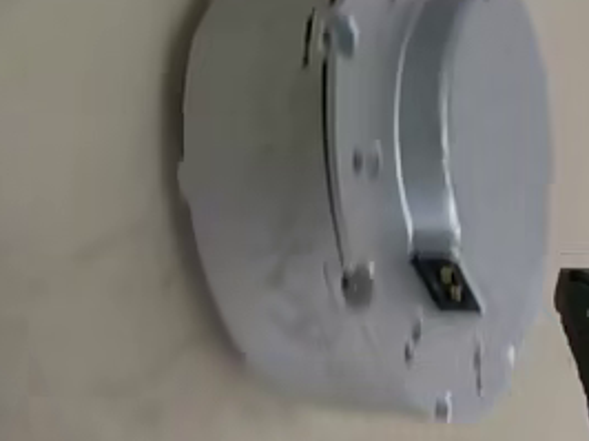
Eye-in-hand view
Input: Find the depth of the flat lid @ (459, 142). Use a full sentence.
Output: Measured from the camera, the flat lid @ (459, 142) is 13.7 centimeters away.
Input: How far off is the spot at (231, 433) from whoever took this picture? Use a full sentence.
Output: Along the camera's viewing axis, the spot at (231, 433) is 15.3 centimeters out.
Input: Find the depth of the spot at (266, 67). Use a full sentence.
Output: From the lens, the spot at (266, 67) is about 13.1 centimeters away.
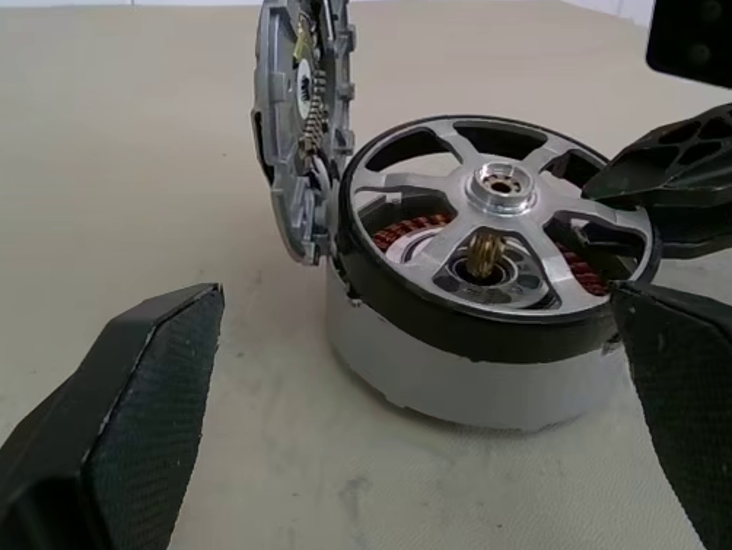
Input: Find the depth of the spot at (153, 301). Use a full sentence.
Output: Measured from the camera, the spot at (153, 301) is 8.8 centimeters away.
Input: How far off is the housing @ (457, 385) from whoever took this picture? Use a full sentence.
Output: Along the camera's viewing axis, the housing @ (457, 385) is 15.0 centimeters out.
Input: Find the depth of the spot at (723, 110). Use a full sentence.
Output: From the lens, the spot at (723, 110) is about 15.8 centimeters away.
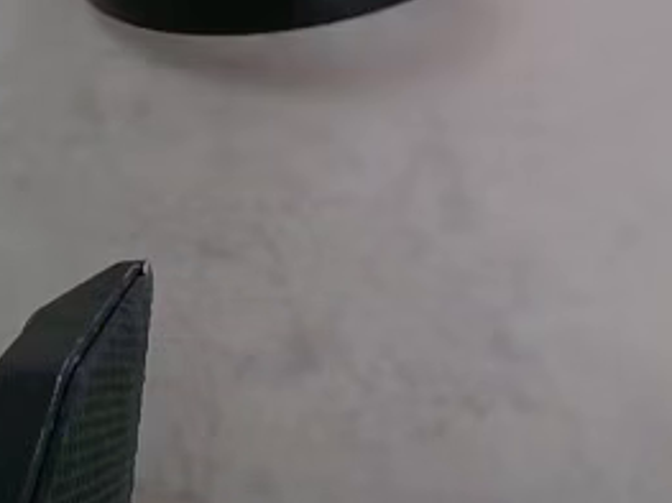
Input: Find the depth of the spot at (530, 368). Use a full sentence.
Output: Measured from the camera, the spot at (530, 368) is 15.1 centimeters away.
Input: How far off is the spot at (343, 294) from whoever took this picture? Use a full sentence.
Output: Along the camera's viewing axis, the spot at (343, 294) is 15.9 centimeters out.
Input: Find the depth of the spot at (210, 292). Use a full sentence.
Output: From the lens, the spot at (210, 292) is about 15.8 centimeters away.
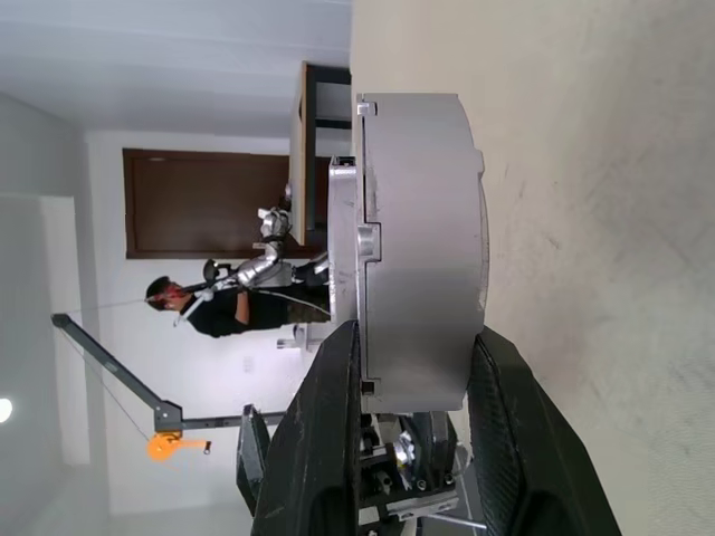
Input: Find the depth of the spot at (664, 458). Use a full sentence.
Output: Measured from the camera, the spot at (664, 458) is 14.6 centimeters away.
Input: How far off is the housing @ (419, 223) from whoever took this picture? Use a full sentence.
Output: Along the camera's viewing axis, the housing @ (419, 223) is 8.3 centimeters out.
Input: Find the depth of the spot at (360, 206). Use a full sentence.
Output: From the lens, the spot at (360, 206) is about 8.5 centimeters away.
